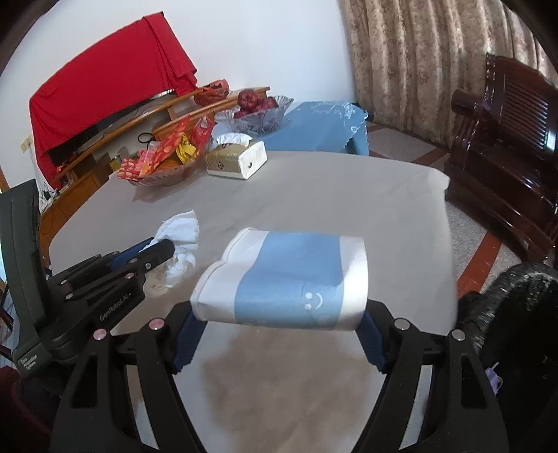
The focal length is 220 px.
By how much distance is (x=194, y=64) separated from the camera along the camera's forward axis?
46.25 inches

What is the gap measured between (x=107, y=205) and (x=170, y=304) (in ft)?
1.81

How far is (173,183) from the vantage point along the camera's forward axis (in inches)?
19.32

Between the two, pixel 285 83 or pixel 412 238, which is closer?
pixel 412 238

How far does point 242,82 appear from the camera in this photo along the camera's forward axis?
4.785 ft

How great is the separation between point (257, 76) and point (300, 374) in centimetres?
196.8

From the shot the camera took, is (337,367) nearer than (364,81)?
Yes

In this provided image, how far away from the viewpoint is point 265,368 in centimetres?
16.9

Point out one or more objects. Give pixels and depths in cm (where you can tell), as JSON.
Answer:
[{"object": "tissue", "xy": [180, 240], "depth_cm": 17.6}, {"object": "black bag", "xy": [515, 313]}]

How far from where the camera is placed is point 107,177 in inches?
44.86

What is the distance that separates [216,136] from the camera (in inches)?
18.52

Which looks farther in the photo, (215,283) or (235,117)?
(235,117)

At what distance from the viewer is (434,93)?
114.6 cm

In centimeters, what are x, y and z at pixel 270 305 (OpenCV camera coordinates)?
(-0.4, 3.3, 8.8)

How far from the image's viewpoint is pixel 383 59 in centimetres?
133.9

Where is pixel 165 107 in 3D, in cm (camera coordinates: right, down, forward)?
(-67.1, -70.9, 97.9)

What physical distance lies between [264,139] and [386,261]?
49.0 centimetres

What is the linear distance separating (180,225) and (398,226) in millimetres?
265
